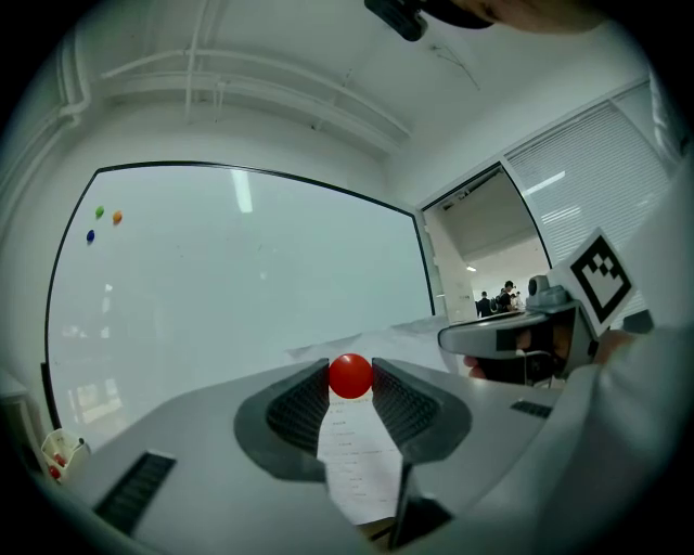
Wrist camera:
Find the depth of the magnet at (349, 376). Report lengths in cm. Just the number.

10.4

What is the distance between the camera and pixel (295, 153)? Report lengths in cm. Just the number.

122.6

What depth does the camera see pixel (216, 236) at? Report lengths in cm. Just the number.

27.9

